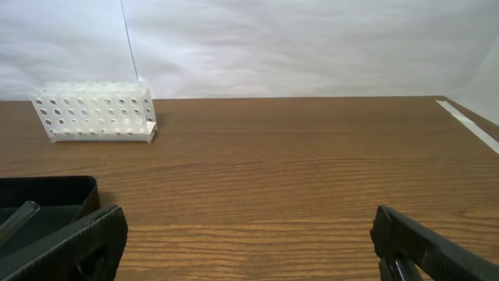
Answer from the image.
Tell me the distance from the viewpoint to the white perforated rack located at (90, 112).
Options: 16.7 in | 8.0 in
16.7 in
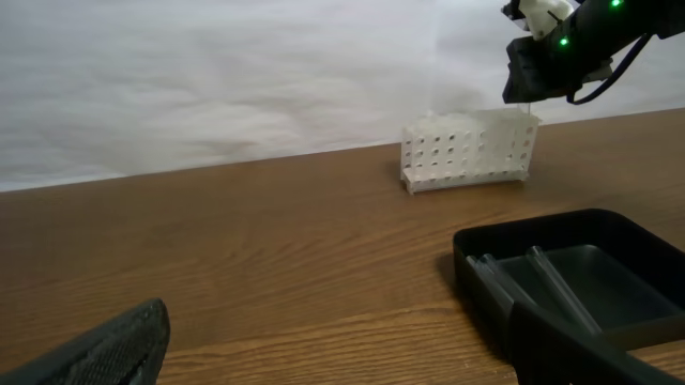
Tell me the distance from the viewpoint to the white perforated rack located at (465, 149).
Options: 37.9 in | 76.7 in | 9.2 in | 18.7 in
18.7 in
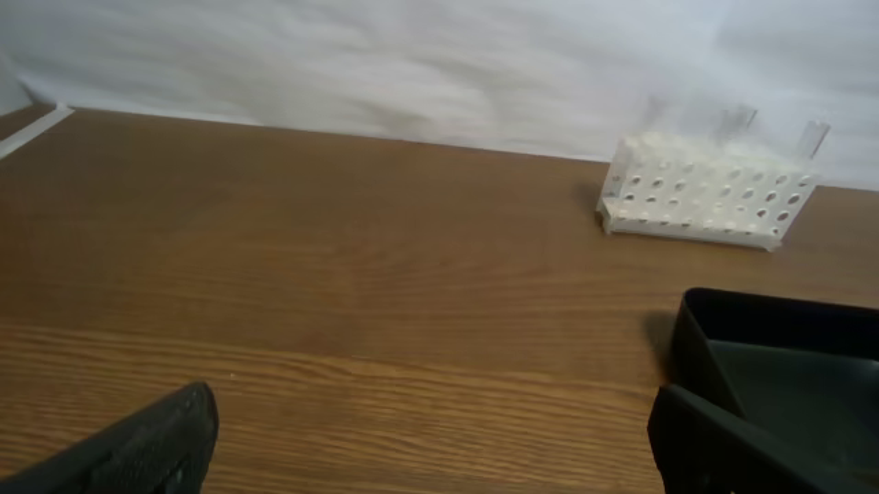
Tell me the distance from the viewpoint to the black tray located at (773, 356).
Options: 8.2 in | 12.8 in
12.8 in
